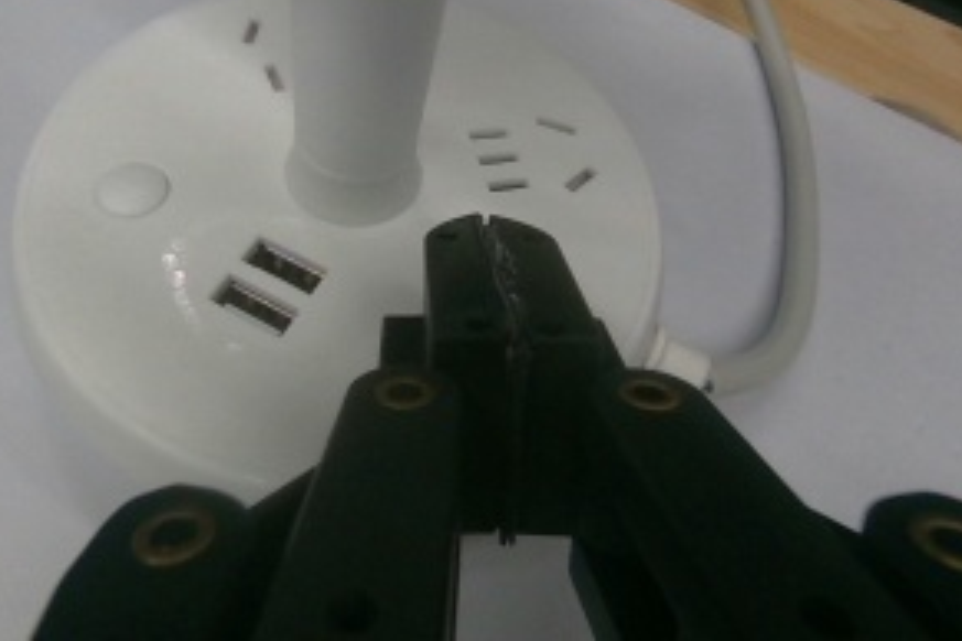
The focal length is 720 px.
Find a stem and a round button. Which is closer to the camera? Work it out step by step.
Stem: pixel (368, 31), depth ≈ 9.5 cm
Round button: pixel (130, 196), depth ≈ 12.3 cm
Compare the depths: 9.5 < 12.3
Answer: stem
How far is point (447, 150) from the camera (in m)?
0.137
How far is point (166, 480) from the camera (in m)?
0.105
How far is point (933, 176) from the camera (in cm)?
19.6
